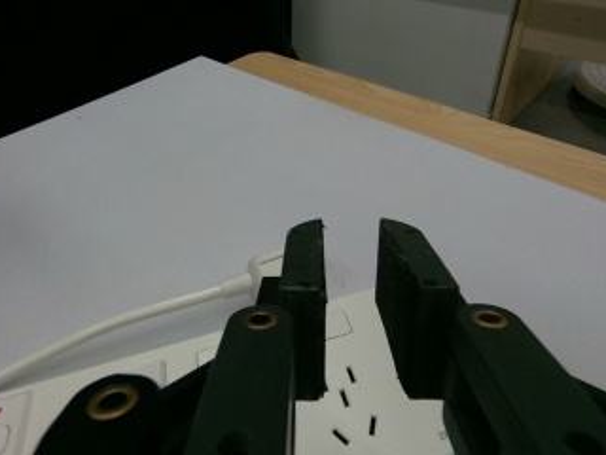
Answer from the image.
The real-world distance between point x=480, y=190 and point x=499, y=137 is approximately 117 millimetres.
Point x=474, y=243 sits 262 millimetres from the camera.
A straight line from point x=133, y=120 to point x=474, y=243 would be 340 millimetres long.
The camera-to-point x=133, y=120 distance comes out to 415 millimetres.
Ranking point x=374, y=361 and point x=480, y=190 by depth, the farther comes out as point x=480, y=190.
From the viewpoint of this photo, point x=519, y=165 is 350 millimetres away.
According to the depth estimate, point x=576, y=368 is 197 millimetres from the camera.
